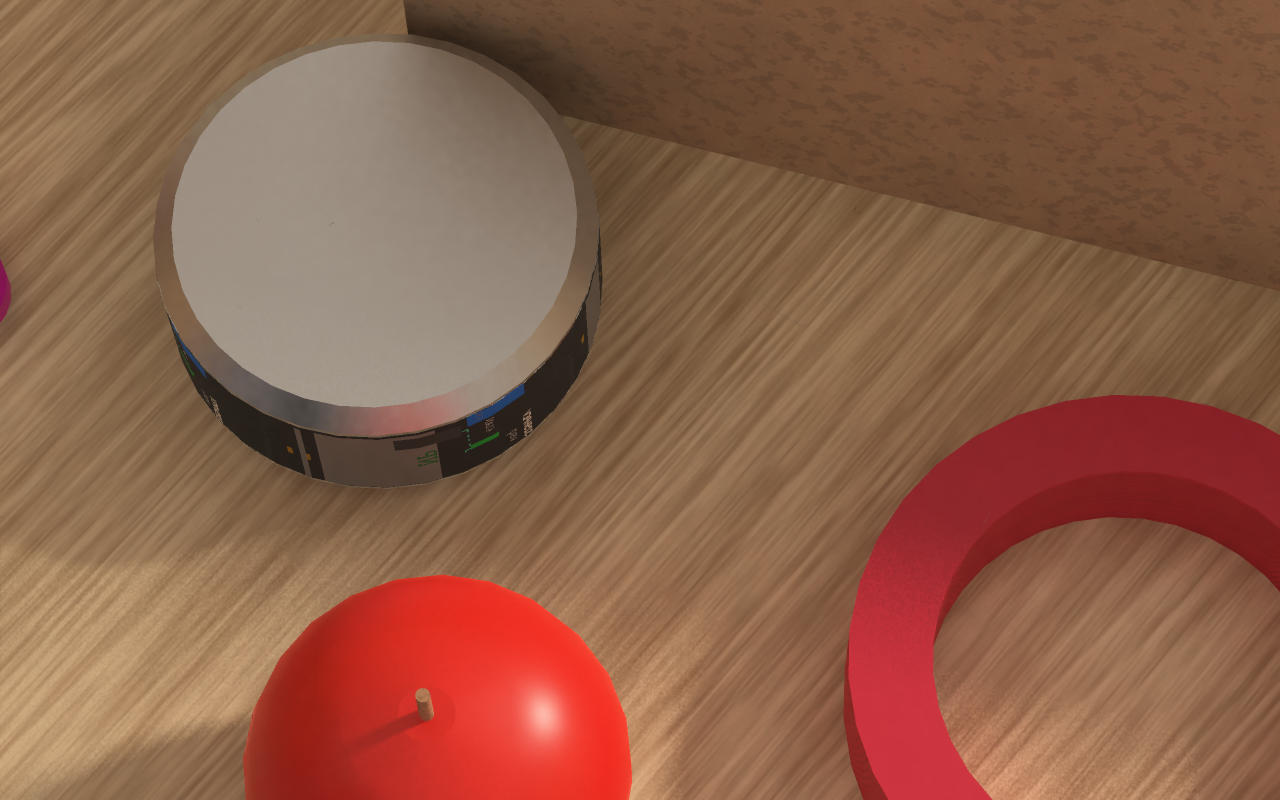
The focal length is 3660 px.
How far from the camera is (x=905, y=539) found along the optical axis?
0.679m

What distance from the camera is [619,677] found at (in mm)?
695

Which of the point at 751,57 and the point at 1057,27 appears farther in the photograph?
the point at 751,57

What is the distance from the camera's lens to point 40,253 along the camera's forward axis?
731 mm

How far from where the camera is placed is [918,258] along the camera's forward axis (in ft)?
2.388

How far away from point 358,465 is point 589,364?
0.176 ft

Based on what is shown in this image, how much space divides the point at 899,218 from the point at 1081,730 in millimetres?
112

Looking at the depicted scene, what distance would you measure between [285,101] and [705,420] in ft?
0.335

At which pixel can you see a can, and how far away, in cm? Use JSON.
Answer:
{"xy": [380, 259], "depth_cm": 69.1}

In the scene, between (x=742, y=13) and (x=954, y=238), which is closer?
(x=742, y=13)

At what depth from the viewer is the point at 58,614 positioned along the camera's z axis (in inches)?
27.60

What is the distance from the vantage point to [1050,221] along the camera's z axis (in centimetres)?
72.4

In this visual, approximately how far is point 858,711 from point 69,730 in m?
0.150

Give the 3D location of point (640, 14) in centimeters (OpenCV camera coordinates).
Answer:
(0.0, -7.3, 69.3)

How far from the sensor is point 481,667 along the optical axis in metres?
0.630

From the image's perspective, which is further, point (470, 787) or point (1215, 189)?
point (1215, 189)

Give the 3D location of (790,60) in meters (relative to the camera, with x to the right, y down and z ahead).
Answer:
(0.029, -0.064, 0.693)

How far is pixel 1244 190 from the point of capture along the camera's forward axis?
2.265 feet
